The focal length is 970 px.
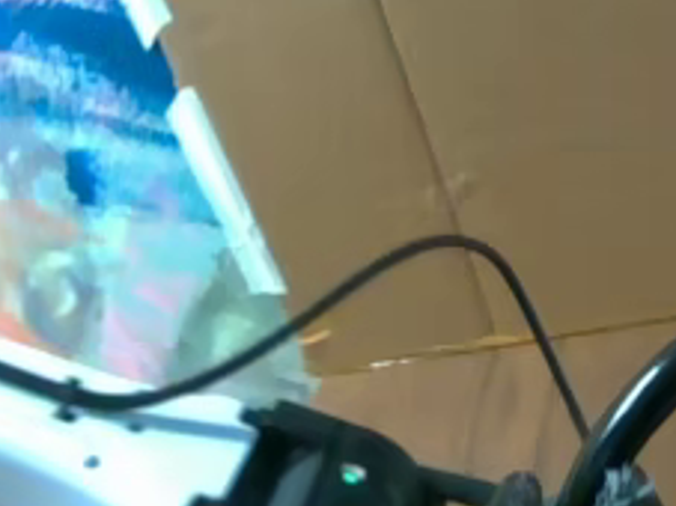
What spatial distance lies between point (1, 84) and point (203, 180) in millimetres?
217

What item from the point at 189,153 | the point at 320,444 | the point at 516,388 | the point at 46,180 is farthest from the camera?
the point at 46,180

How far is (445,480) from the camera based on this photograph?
38.5 centimetres

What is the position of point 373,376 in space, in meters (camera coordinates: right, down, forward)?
(0.042, 0.128, 1.026)

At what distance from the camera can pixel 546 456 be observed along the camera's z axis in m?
0.812

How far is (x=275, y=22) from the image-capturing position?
34.56 inches

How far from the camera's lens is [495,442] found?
0.857 m

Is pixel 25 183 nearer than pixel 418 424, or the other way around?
pixel 418 424

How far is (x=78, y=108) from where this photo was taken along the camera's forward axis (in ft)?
3.311

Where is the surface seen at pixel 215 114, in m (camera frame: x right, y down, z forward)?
(-0.108, -0.130, 0.942)

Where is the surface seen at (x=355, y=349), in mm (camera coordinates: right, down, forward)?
(24, 100, 1031)

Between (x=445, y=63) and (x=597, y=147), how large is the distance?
0.510ft

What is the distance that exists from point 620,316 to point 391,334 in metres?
0.235

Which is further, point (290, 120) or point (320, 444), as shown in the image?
point (290, 120)

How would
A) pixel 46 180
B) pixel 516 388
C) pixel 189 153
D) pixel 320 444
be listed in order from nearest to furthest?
pixel 320 444, pixel 516 388, pixel 189 153, pixel 46 180

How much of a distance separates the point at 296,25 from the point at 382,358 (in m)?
0.356

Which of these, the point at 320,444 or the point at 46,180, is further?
the point at 46,180

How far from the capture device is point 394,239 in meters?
0.952

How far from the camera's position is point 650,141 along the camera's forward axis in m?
0.829

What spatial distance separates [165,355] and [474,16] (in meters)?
0.537

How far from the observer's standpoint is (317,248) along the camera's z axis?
0.982m

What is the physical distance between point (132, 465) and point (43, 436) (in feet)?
0.096

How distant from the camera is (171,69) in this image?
95.5 centimetres
